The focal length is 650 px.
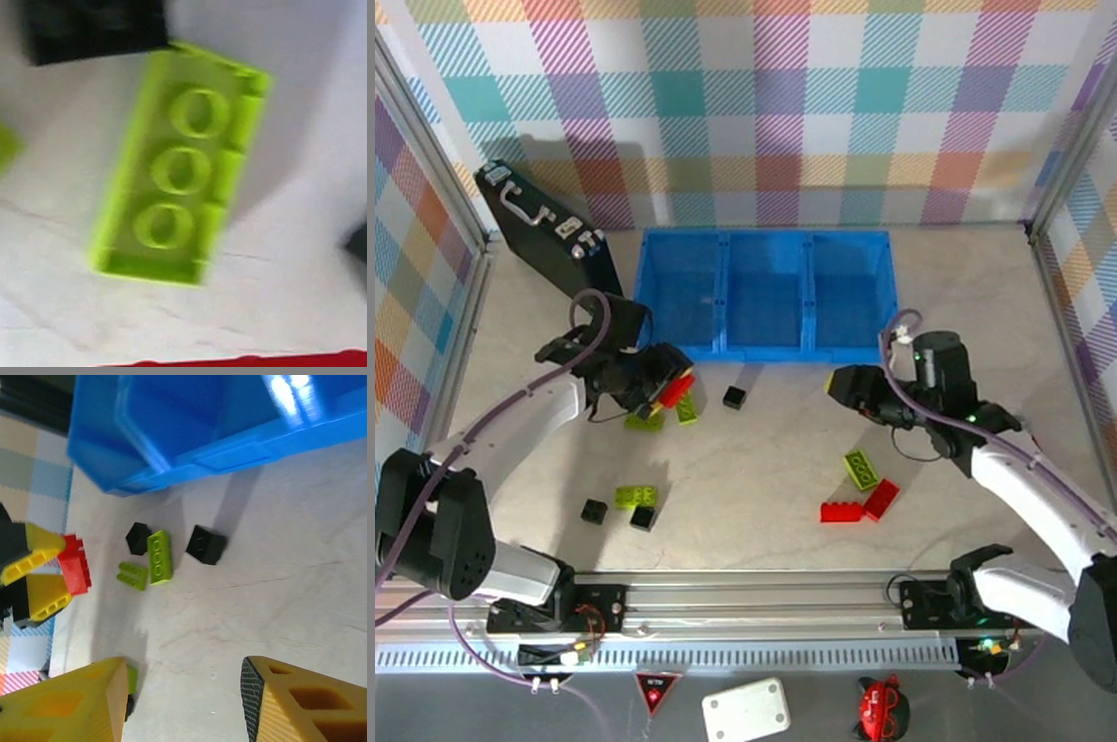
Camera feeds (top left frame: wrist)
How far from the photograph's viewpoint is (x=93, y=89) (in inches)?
6.88

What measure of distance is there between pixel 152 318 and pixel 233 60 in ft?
0.265

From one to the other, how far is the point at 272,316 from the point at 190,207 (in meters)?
0.060

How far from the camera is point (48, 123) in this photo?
0.568 ft

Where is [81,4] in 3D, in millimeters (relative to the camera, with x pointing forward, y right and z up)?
(145, -21, 38)

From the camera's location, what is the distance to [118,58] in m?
0.174

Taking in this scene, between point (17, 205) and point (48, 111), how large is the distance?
0.026 meters

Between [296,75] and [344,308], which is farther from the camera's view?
[344,308]

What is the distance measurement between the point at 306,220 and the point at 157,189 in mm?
60

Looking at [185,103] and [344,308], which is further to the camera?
[344,308]

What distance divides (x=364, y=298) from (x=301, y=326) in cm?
2.7

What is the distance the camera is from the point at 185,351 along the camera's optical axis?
0.209 metres

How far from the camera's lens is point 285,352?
23.0 cm

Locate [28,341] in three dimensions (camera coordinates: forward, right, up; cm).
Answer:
(18.9, -4.2, -4.4)

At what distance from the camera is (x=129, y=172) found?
0.171m

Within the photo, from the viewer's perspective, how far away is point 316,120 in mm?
201

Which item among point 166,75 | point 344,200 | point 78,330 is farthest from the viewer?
point 344,200

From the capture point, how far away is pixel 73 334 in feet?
0.634

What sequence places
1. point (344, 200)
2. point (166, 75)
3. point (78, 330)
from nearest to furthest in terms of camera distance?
point (166, 75) → point (78, 330) → point (344, 200)

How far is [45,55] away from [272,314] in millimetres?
117

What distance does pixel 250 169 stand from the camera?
198 mm

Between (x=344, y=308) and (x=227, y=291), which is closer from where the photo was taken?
(x=227, y=291)

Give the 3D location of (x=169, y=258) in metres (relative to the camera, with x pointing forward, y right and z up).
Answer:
(0.183, -0.003, -0.021)
